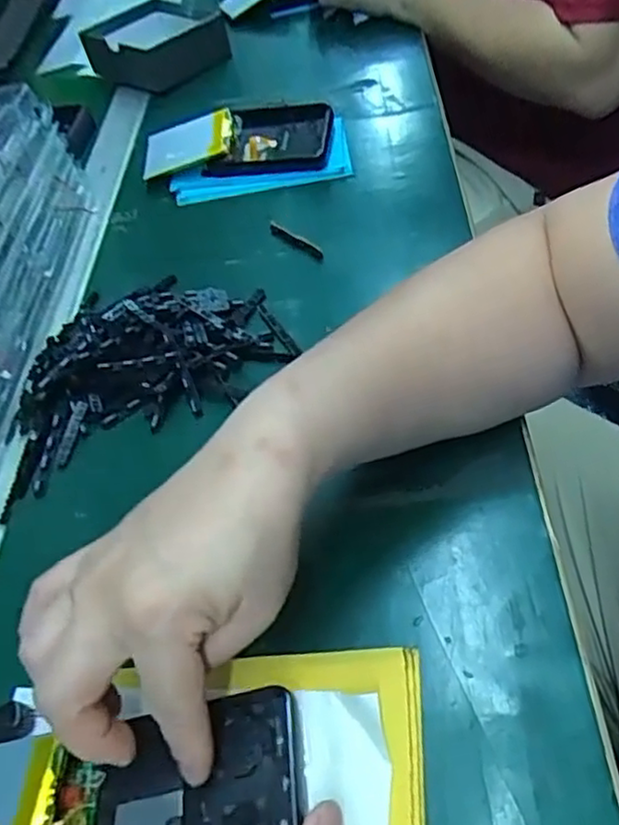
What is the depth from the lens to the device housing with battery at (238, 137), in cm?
60.6
